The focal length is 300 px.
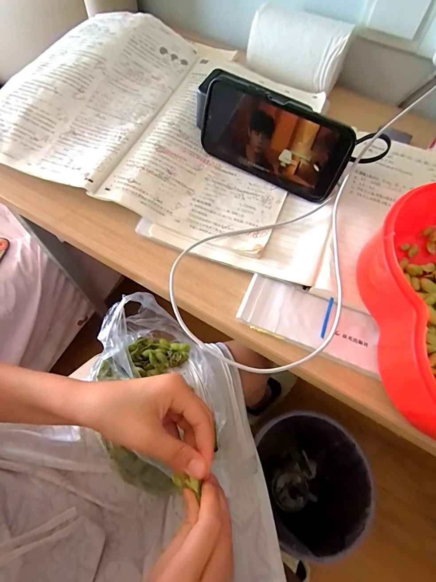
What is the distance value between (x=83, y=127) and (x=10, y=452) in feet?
1.38

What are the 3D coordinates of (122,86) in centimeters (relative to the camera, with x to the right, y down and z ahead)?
(-12.8, -27.5, 40.4)

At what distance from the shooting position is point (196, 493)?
24.2 centimetres

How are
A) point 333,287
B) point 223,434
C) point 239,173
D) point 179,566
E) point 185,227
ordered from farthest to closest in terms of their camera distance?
point 223,434 → point 239,173 → point 185,227 → point 333,287 → point 179,566

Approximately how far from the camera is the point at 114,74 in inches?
15.83

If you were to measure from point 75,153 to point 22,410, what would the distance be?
0.944 ft

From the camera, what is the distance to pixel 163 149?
362 mm

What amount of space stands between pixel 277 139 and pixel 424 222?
178 millimetres

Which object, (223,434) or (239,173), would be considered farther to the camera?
(223,434)

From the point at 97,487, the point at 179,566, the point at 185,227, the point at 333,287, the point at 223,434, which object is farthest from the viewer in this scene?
the point at 223,434

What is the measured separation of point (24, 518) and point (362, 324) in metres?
0.41

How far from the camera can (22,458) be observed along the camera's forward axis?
0.38m

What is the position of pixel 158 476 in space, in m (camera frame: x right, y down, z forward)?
(-0.083, 0.261, 0.424)

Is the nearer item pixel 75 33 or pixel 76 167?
pixel 76 167

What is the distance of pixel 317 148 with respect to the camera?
308mm

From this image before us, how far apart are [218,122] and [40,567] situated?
518 millimetres

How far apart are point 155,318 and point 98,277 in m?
0.37

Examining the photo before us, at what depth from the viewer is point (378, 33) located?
409 mm

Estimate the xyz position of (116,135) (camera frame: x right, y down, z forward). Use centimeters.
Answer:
(-12.4, -19.1, 36.8)

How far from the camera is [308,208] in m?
0.34

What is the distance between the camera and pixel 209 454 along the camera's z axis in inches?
9.88

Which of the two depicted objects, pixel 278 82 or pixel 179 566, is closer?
pixel 179 566

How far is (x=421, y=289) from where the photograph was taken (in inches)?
11.04
